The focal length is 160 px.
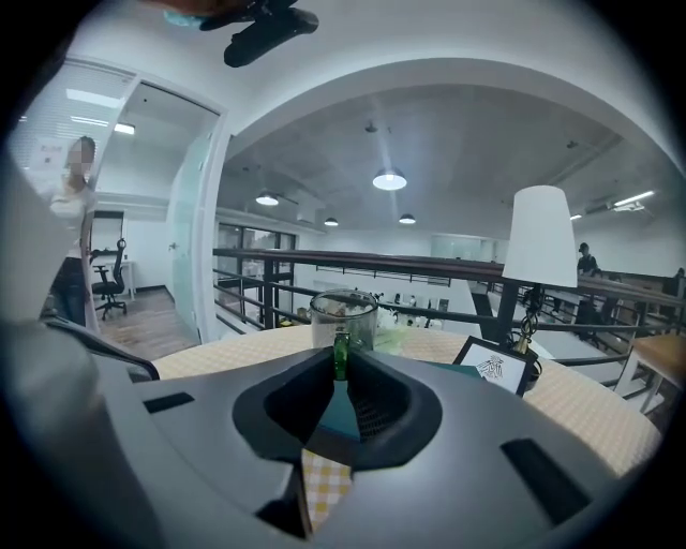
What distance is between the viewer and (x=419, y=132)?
6.627 ft

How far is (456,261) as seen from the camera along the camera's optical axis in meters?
0.565

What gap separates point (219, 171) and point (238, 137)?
16.36 inches

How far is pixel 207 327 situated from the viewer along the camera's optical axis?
1194 mm

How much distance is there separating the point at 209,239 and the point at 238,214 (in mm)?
3296

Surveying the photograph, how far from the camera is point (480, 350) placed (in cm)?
24.8

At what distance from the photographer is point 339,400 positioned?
0.142m

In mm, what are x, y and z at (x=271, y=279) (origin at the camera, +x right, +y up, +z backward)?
(-494, -58, -1062)

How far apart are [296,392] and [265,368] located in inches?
0.75

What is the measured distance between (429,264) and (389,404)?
0.626 metres

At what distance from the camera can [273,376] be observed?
0.062 metres

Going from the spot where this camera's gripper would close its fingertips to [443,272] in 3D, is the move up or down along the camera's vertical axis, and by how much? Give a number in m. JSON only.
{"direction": "up", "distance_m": 0.045}

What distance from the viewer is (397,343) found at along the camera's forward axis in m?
0.296

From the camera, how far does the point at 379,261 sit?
68.3cm

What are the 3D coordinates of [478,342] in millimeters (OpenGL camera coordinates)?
(284, -150, -263)

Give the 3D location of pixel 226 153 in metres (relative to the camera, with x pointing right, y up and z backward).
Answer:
(-1.331, 1.340, -1.362)

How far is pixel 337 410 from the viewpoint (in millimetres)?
129

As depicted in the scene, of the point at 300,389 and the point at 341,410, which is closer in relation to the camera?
the point at 300,389

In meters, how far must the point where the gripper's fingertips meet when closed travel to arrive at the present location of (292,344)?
0.288

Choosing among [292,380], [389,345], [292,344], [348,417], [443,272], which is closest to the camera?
[292,380]

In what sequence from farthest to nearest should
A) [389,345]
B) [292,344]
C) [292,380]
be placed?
[292,344], [389,345], [292,380]

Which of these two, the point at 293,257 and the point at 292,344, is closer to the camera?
the point at 292,344

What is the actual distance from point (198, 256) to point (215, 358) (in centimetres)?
134.3

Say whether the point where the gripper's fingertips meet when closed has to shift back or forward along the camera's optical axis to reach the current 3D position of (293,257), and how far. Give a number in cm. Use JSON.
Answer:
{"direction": "forward", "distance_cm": 79.3}

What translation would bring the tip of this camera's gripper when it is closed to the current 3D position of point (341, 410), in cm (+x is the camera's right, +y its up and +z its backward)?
(0.5, -8.4, -2.3)

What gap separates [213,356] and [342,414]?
0.963ft

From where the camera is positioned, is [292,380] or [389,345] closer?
[292,380]
